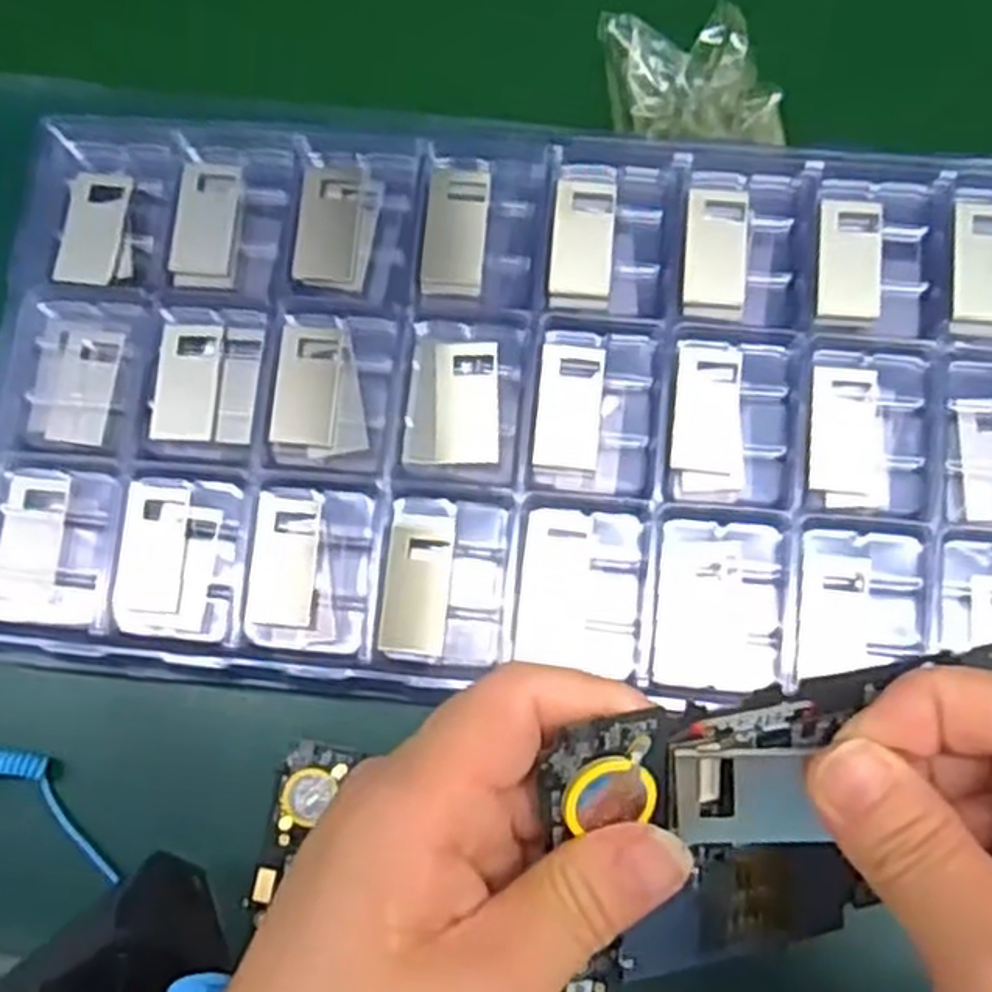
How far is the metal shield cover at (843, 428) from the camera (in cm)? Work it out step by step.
Edge pixels: (847, 366), (847, 508)
Physical size: about 4.9 cm
Size in pixels = 508 - 366 = 142 px
Focal length: about 990 px
Distance = focal length * physical size / size in pixels = 990 * 4.9 / 142 = 34.2 cm
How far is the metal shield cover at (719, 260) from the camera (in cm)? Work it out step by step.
Edge pixels: (720, 186), (712, 319)
Physical size: about 4.8 cm
Size in pixels = sqrt((720 - 712)^2 + (319 - 186)^2) = 133 px
Distance = focal length * physical size / size in pixels = 990 * 4.8 / 133 = 35.7 cm
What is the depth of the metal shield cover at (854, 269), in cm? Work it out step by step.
Edge pixels: (852, 199), (848, 324)
Physical size: about 4.4 cm
Size in pixels = sqrt((852 - 848)^2 + (324 - 199)^2) = 125 px
Distance = focal length * physical size / size in pixels = 990 * 4.4 / 125 = 34.8 cm
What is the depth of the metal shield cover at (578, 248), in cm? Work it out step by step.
Edge pixels: (587, 175), (577, 305)
Physical size: about 4.7 cm
Size in pixels = sqrt((587 - 577)^2 + (305 - 175)^2) = 130 px
Distance = focal length * physical size / size in pixels = 990 * 4.7 / 130 = 35.8 cm
